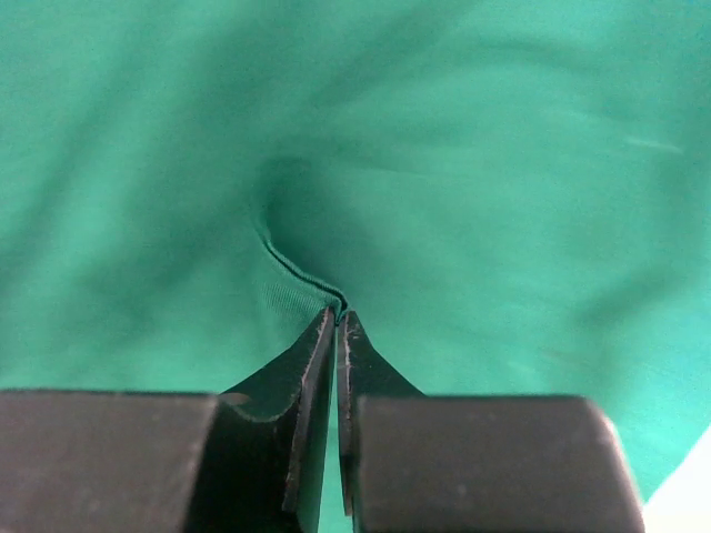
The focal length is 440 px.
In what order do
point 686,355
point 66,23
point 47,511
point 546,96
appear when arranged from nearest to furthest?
point 47,511 < point 66,23 < point 546,96 < point 686,355

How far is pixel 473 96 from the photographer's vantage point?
14.2 centimetres

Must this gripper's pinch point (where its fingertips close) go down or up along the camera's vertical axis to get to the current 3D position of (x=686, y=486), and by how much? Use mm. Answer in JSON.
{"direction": "down", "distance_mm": 91}

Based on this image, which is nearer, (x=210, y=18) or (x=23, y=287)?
(x=210, y=18)

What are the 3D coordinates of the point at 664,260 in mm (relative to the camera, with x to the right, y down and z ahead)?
(117, -5, 163)

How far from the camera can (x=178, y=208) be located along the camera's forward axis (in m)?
0.149

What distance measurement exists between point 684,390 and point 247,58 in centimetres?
22.0

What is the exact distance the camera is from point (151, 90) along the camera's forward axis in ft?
0.441

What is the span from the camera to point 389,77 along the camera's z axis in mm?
138

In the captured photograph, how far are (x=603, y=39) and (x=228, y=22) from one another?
0.116 metres

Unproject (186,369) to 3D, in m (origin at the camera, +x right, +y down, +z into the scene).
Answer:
(-0.069, 0.039, 0.175)

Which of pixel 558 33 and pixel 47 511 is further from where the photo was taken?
pixel 558 33

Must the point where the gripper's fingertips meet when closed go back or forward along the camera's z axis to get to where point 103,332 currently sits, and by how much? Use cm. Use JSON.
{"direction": "forward", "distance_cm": 1.9}

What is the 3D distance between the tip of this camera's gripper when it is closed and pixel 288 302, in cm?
2.3

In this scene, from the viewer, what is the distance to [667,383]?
0.616 ft

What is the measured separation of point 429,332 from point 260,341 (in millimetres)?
67

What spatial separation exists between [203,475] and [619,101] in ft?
0.544

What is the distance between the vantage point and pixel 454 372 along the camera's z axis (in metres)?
0.183

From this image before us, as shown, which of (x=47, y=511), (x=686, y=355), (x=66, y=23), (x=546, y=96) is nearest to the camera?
(x=47, y=511)

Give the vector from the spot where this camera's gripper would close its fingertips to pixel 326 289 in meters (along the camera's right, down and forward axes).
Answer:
(-0.005, -0.011, 0.011)

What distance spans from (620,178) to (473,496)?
159 millimetres

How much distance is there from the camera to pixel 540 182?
152 mm

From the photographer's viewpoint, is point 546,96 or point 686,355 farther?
point 686,355

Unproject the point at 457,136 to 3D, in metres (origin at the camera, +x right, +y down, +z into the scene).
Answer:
(0.034, -0.046, 0.146)

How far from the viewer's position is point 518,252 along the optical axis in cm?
16.0

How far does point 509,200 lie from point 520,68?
0.043m

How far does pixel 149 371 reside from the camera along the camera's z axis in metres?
0.175
